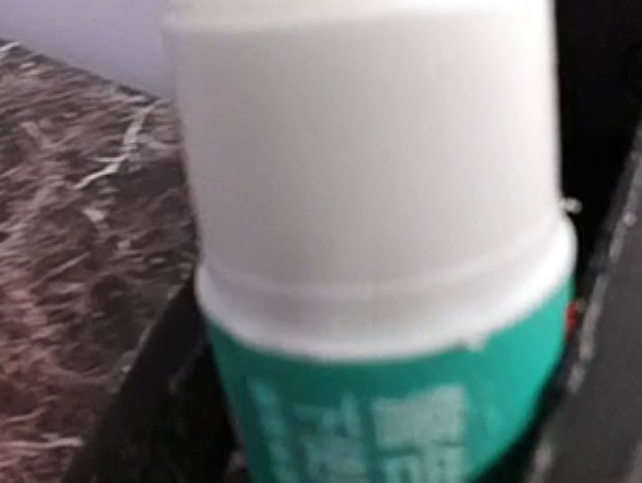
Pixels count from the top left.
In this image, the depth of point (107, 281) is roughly 18 in.
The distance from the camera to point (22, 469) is 13 in.
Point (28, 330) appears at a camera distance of 16 in.
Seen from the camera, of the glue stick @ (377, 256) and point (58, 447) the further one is point (58, 447).
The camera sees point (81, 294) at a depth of 17 in.
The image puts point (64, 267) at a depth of 18 in.
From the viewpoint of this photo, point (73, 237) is 19 in away.
